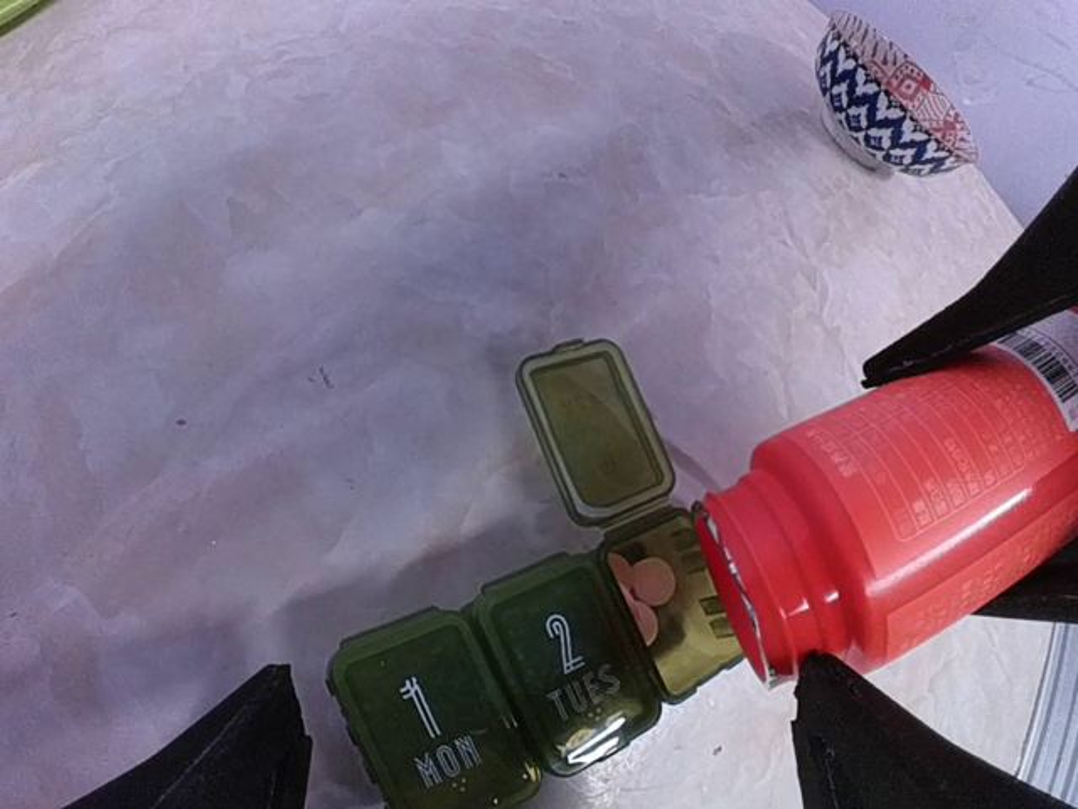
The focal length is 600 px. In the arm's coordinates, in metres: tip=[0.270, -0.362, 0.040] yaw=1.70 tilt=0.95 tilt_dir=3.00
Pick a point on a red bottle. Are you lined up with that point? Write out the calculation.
Red bottle: at (896, 509)
Spot straight below the gripper: (533, 698)
Error right in the image: about 0.044 m
Error up in the image: about 0.025 m
Image right, in the arm's axes = (cos(yaw), sin(yaw)) = (cos(1.70), sin(1.70)) = (-0.129, 0.992)
Image up, in the arm's axes = (-sin(yaw), cos(yaw)) = (-0.992, -0.129)
Move = error right * image right + error up * image up = 0.044 * (-0.129, 0.992) + 0.025 * (-0.992, -0.129) = (-0.030, 0.040) m
Target = tip + move = (0.270, -0.362) + (-0.030, 0.040) = (0.240, -0.322) m
Length of the move = sqrt((-0.030)^2 + 0.040^2) = 0.050 m
Lined up (within 0.02 m)? 0.050 >= 0.02, so no
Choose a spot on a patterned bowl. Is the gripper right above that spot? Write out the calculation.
Patterned bowl: at (888, 117)
Spot straight below the gripper: (533, 698)
Error right in the image: about 0.181 m
Error up in the image: about 0.233 m
Image right, in the arm's axes = (cos(yaw), sin(yaw)) = (cos(1.70), sin(1.70)) = (-0.129, 0.992)
Image up, in the arm's axes = (-sin(yaw), cos(yaw)) = (-0.992, -0.129)
Move = error right * image right + error up * image up = 0.181 * (-0.129, 0.992) + 0.233 * (-0.992, -0.129) = (-0.254, 0.149) m
Target = tip + move = (0.270, -0.362) + (-0.254, 0.149) = (0.016, -0.213) m
Length of the move = sqrt((-0.254)^2 + 0.149^2) = 0.294 m
Lined up (within 0.02 m)? 0.294 >= 0.02, so no
